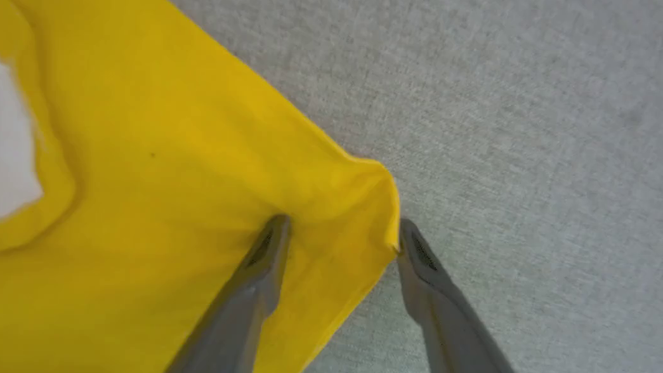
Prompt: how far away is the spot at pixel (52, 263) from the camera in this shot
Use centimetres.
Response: 8.4 centimetres

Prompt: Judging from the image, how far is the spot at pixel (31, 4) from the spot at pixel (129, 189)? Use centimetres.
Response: 4.9 centimetres

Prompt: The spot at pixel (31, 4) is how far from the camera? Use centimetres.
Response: 7.0 centimetres

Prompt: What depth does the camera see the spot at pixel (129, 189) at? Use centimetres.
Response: 8.4 centimetres

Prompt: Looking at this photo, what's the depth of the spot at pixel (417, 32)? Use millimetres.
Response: 87 millimetres

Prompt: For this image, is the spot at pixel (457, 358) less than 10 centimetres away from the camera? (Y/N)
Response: Y

